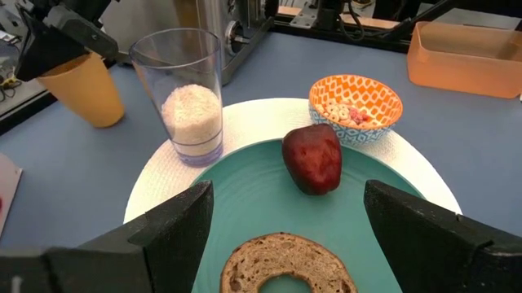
Q1. Check whether the bagel sits less than 20 cm away from the jaw tips.
A1. Yes

Q2. Check whether the dark red fruit sits less than 9 cm away from the jaw tips.
A2. No

Q3. Check whether the orange cup sits less than 25 cm away from the jaw tips.
A3. No

